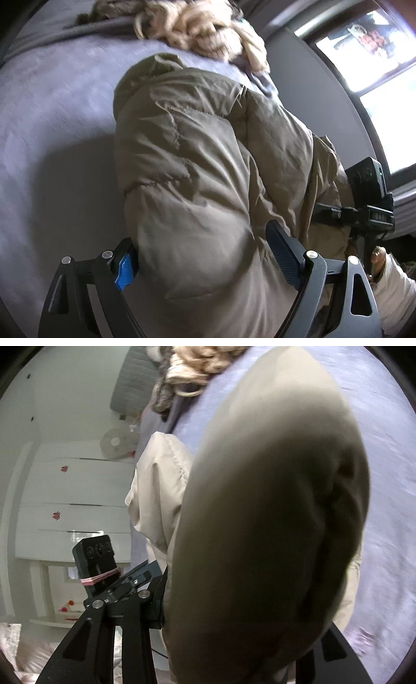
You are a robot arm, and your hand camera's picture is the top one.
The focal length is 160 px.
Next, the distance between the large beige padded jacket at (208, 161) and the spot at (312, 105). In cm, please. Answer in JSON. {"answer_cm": 116.9}
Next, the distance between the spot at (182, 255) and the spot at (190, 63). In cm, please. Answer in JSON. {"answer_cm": 50.2}
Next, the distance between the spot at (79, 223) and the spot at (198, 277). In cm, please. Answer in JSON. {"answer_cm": 18.6}
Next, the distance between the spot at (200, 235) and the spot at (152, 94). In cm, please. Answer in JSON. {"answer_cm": 9.1}
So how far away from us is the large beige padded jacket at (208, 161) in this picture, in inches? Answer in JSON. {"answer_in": 3.4}
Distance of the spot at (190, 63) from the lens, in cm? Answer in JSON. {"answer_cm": 39.3}
